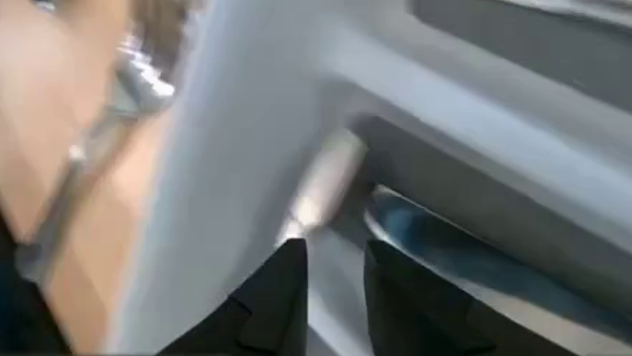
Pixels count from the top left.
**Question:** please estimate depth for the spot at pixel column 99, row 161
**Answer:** 7.4 inches

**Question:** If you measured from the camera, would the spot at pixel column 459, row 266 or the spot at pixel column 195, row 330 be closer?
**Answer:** the spot at pixel column 195, row 330

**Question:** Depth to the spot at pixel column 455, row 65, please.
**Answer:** 4.1 inches

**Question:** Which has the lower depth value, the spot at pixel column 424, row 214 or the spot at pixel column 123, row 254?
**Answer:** the spot at pixel column 424, row 214

